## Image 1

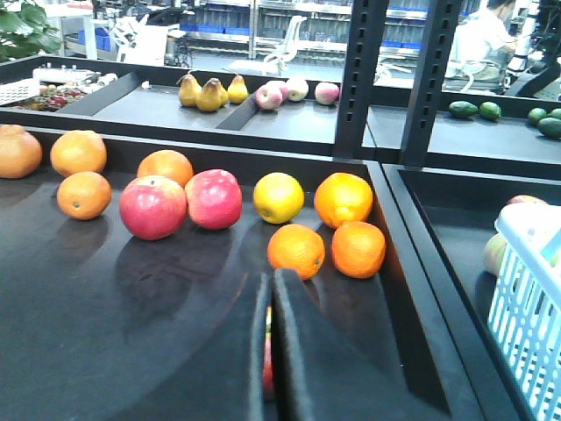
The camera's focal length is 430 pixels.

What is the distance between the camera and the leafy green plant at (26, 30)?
~2202mm
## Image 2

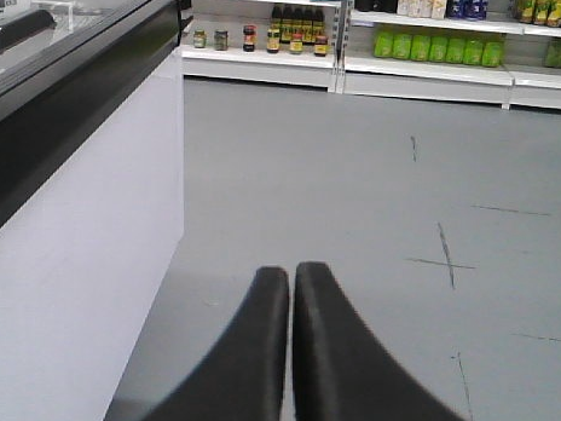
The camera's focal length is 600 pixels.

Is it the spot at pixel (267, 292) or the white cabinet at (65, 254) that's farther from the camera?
The white cabinet at (65, 254)
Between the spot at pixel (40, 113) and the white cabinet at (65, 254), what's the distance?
~182mm
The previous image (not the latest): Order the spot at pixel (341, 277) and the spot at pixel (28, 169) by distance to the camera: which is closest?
The spot at pixel (341, 277)
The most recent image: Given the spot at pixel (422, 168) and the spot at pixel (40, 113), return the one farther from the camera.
The spot at pixel (422, 168)
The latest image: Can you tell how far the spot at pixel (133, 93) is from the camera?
~828mm
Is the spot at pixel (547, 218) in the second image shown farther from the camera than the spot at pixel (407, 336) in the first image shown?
Yes
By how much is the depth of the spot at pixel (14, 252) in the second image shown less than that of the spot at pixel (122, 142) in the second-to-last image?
316mm
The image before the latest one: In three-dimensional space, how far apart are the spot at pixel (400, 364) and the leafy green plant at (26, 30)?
~2427mm
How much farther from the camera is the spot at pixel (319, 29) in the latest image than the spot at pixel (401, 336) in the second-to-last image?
2822mm
